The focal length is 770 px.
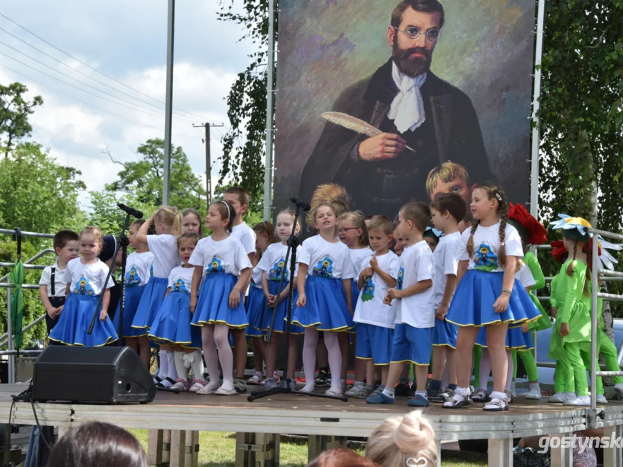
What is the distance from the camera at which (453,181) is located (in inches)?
328

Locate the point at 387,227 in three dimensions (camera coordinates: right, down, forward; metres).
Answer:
(0.59, -0.04, 5.96)

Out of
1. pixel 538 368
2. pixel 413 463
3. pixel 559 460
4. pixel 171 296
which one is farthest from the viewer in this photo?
pixel 538 368

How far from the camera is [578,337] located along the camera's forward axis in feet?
19.5

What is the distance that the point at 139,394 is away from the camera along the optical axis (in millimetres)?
4934

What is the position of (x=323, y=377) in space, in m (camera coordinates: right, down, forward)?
(0.12, 1.40, 7.54)

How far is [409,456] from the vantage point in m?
2.36

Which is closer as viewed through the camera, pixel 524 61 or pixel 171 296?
pixel 171 296

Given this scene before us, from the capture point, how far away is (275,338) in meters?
6.80

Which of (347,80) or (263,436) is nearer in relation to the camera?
(263,436)

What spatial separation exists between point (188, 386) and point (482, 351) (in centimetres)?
241

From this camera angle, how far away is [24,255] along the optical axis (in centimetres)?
2108

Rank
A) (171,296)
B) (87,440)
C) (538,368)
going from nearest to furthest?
(87,440)
(171,296)
(538,368)

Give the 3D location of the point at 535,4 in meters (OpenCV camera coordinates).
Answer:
(2.35, -2.41, 8.09)

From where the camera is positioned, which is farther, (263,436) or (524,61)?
(524,61)

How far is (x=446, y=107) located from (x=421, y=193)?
98 cm

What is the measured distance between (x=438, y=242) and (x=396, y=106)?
2.65 meters

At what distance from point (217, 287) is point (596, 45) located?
17.3ft

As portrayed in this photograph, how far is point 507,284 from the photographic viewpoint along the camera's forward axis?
16.6 ft

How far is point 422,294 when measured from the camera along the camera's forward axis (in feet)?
17.4

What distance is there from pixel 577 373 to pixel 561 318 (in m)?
0.46

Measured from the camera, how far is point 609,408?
5.61m

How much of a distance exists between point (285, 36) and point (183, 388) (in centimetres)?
468
